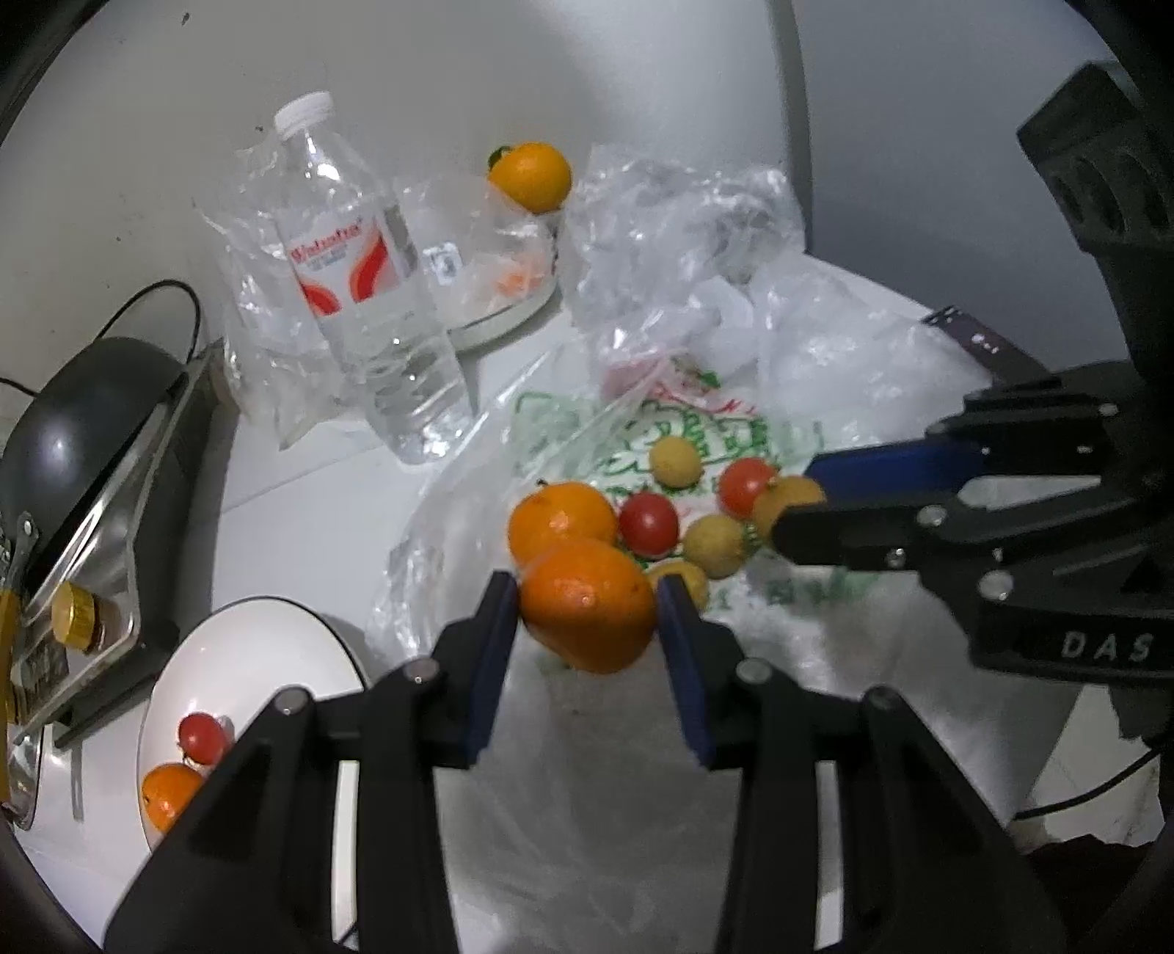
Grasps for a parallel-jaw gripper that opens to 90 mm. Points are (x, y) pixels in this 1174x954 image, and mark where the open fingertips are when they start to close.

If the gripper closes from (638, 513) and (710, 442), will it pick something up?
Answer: No

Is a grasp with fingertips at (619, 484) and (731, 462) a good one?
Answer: Yes

